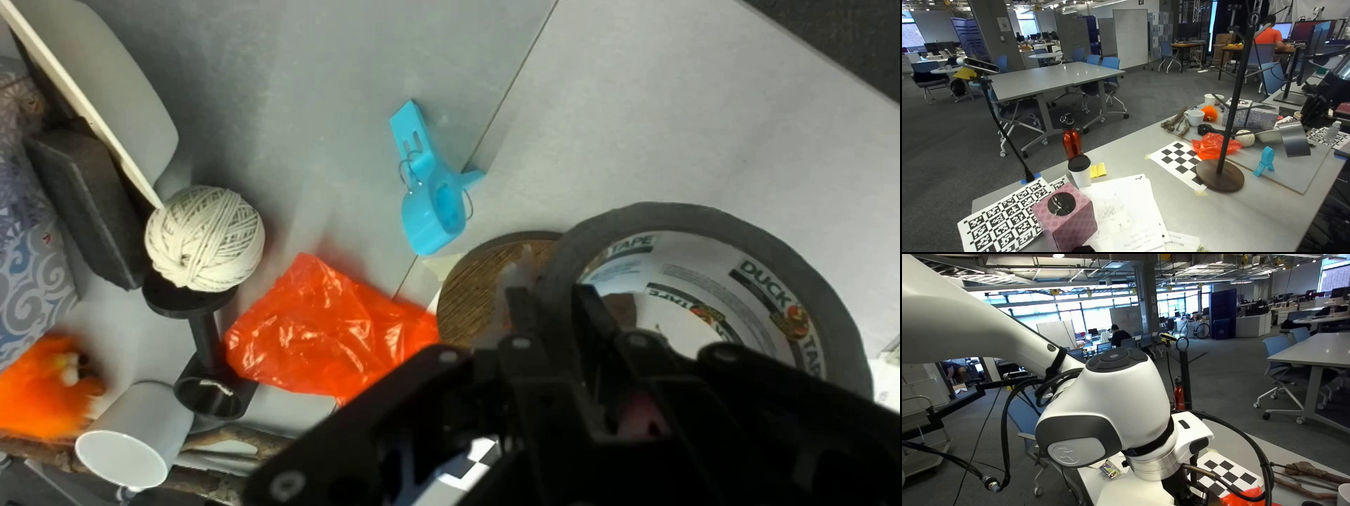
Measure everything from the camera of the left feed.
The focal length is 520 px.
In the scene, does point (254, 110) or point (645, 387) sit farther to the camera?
point (254, 110)

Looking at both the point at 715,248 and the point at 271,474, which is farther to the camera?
the point at 715,248

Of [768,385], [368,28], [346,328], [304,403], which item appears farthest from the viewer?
[304,403]

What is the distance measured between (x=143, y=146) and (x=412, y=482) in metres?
0.283

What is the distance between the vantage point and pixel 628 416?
0.371ft

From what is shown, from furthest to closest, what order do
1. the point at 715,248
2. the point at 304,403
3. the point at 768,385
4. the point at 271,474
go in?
the point at 304,403
the point at 715,248
the point at 768,385
the point at 271,474

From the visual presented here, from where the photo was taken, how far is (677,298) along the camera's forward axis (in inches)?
8.23

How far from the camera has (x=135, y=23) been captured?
1.128ft

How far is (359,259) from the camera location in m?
0.440

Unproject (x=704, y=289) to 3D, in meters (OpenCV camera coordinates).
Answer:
(0.095, 0.013, 0.194)

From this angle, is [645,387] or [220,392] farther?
[220,392]

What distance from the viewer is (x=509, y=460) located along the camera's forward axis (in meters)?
0.091

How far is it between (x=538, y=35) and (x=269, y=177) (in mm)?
224

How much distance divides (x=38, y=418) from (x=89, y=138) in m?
0.315

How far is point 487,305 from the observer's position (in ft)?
1.458

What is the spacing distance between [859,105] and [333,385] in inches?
18.35

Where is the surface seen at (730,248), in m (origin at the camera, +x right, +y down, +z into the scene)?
(0.092, -0.002, 0.171)

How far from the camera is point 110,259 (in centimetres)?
39.4

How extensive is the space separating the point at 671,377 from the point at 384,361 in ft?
1.307

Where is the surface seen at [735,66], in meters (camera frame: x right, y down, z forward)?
(0.179, -0.118, 0.325)

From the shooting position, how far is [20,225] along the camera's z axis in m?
0.385

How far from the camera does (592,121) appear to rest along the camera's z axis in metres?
0.355

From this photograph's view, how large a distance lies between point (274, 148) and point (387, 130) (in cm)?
9.0
